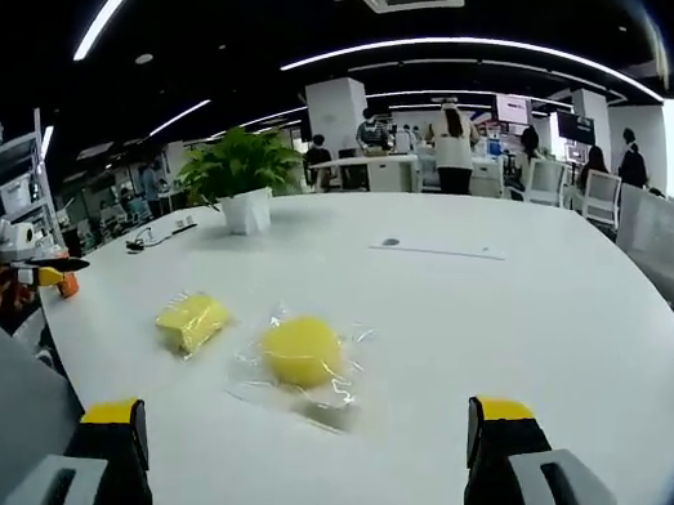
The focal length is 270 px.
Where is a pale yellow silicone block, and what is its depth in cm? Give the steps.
Pixel: (300, 349)
Edge pixels: (268, 365), (338, 341)
Apparent size = sqrt((338 - 268)^2 + (365 - 341)^2) = 74 px
Actual size: about 7.9 cm
Depth = focal length * actual size / apparent size = 270 * 7.9 / 74 = 28.8 cm
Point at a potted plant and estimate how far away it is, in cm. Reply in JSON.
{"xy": [218, 179], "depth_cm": 71.2}
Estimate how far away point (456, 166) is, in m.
2.093
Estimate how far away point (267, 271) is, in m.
0.543
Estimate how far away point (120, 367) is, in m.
0.329
